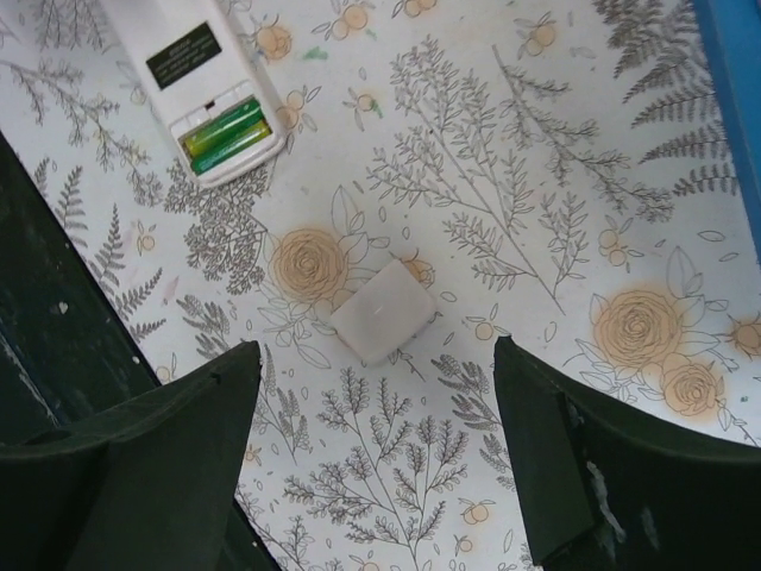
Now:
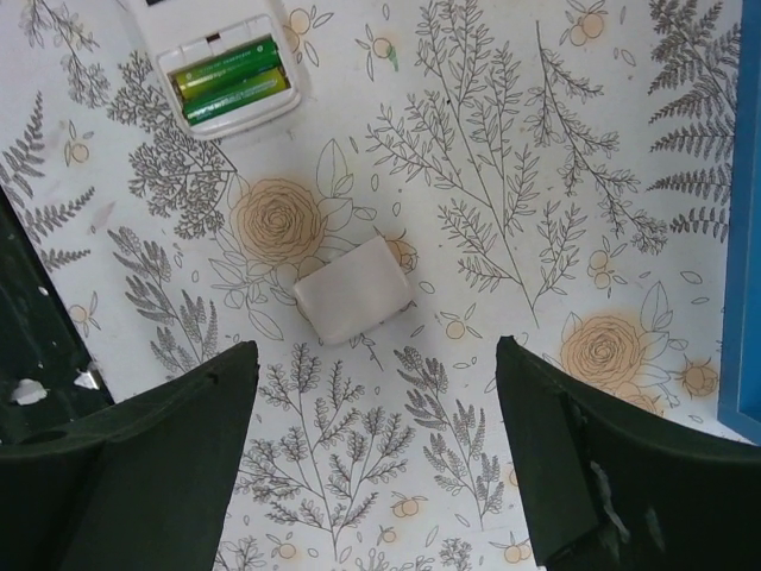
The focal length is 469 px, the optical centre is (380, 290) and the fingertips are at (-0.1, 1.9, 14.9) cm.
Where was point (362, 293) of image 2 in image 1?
[390, 313]
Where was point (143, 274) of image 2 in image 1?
[208, 331]
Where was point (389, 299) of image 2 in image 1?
[415, 313]
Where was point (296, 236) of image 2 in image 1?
[325, 274]
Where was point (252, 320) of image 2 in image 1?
[301, 354]
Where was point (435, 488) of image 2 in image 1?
[500, 490]
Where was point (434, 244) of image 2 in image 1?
[446, 256]
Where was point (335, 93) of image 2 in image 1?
[335, 148]
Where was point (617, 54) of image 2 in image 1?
[575, 52]
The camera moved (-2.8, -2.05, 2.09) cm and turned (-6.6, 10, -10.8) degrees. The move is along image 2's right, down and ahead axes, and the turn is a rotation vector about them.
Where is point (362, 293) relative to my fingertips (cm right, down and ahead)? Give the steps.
Same point in image 1: (390, 313)
Lens distortion: small
With the camera's turn undone = (390, 313) rotated by (6.6, -10, 10.8) degrees = (309, 253)
Disparity in x = 309 - 362 = -53 px
Pixels from centre = 309 - 380 = -71 px
Depth = (focal length * move right - pixels from centre * move ahead) / disparity = (469 * (-2.8) - (-71) * 2.09) / (-53) = (-1313.2 - (-148.39)) / (-53) = -1164.81 / (-53) = 22.0 cm
Right of the camera = (x - centre x) * depth / focal length = (362 - 380) * 22.0 / 469 = -0.8 cm
Down from the camera = (y - centre y) * depth / focal length = (293 - 290) * 22.0 / 469 = 0.1 cm
Offset = (right, down, depth) - fingertips = (-0.8, 0.1, 22.0) - (-0.1, 1.9, 14.9) = (-0.7, -1.8, 7.1) cm
Between the fingers? no
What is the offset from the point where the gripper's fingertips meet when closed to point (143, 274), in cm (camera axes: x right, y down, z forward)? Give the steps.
Same point in image 1: (208, 331)
Lens distortion: small
With the camera's turn undone = (208, 331) rotated by (6.6, -10, 10.8) degrees = (108, 234)
Disparity in y = 234 - 274 = -40 px
Pixels from centre = 234 - 290 = -56 px
Depth = (focal length * move down - pixels from centre * move ahead) / disparity = (469 * (-2.05) - (-56) * 2.09) / (-40) = (-961.45 - (-117.04)) / (-40) = -844.41 / (-40) = 21.1 cm
Right of the camera = (x - centre x) * depth / focal length = (143 - 380) * 21.1 / 469 = -10.7 cm
Down from the camera = (y - centre y) * depth / focal length = (274 - 290) * 21.1 / 469 = -0.7 cm
Offset = (right, down, depth) - fingertips = (-10.7, -0.7, 21.1) - (-0.1, 1.9, 14.9) = (-10.6, -2.6, 6.2) cm
Between the fingers? no
